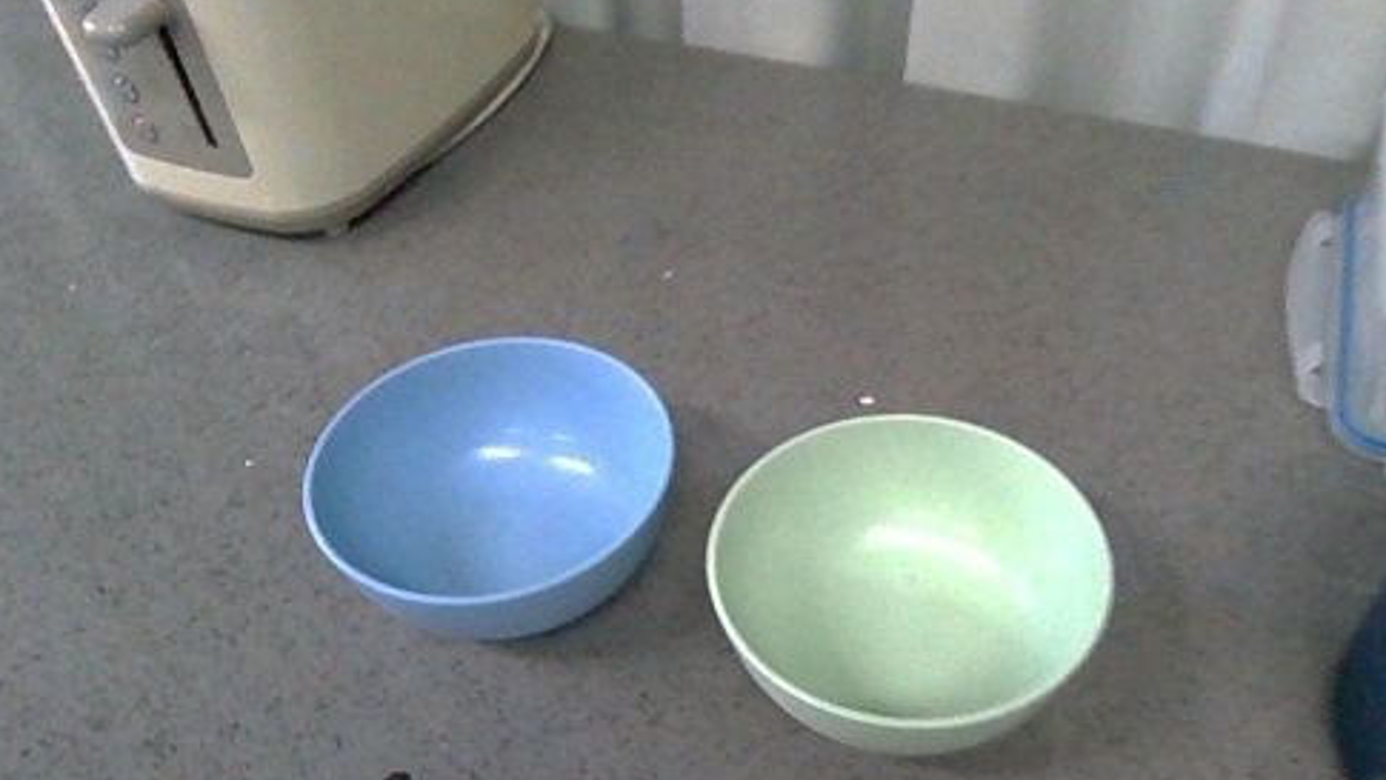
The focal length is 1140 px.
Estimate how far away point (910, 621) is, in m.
0.43
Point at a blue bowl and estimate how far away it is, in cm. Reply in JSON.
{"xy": [490, 487], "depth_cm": 46.4}
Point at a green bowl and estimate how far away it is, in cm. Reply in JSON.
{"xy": [907, 567], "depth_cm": 43.8}
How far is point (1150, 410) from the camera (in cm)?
50.3
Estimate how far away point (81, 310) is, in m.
0.57
